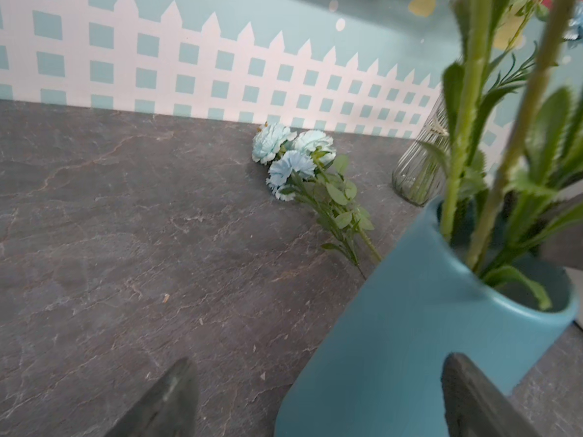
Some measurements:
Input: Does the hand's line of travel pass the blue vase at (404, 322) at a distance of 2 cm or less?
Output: nope
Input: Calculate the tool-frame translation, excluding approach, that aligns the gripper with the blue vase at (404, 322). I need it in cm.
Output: right: 3.7 cm, down: 2.6 cm
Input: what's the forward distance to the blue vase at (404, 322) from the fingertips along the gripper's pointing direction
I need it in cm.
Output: approximately 4.2 cm
